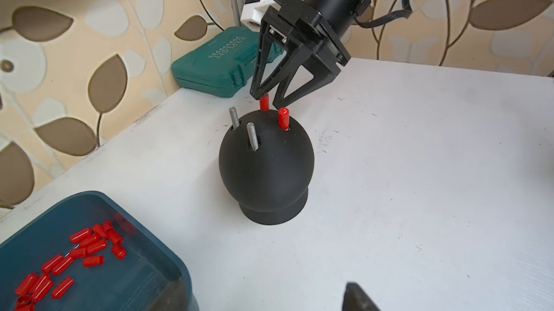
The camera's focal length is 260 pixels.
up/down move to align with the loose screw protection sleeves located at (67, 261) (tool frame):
down by 17 centimetres
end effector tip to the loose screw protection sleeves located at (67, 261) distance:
35 centimetres
